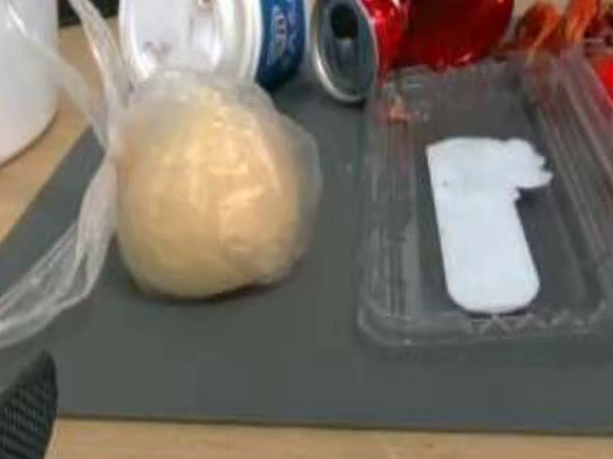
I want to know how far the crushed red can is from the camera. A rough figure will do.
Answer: Around 17 inches.
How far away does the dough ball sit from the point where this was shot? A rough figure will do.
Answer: Roughly 10 inches.
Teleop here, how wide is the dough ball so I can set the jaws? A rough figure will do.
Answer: Probably around 3 inches.
